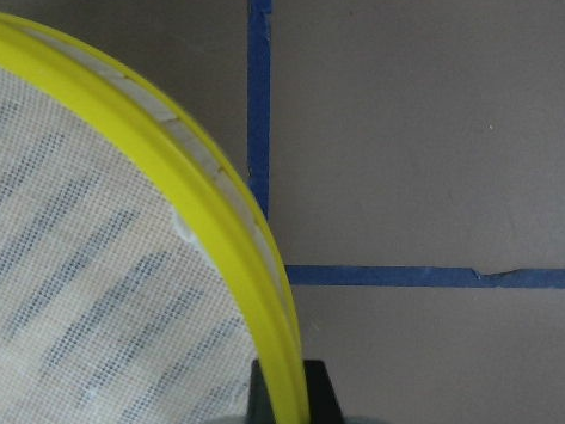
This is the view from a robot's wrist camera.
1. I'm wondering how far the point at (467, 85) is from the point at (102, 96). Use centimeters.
18.3 cm
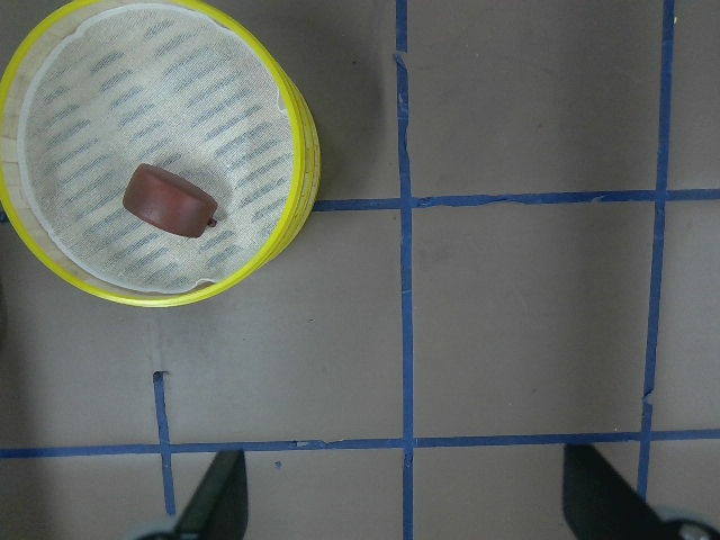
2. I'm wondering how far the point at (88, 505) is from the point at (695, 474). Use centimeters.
62.3 cm
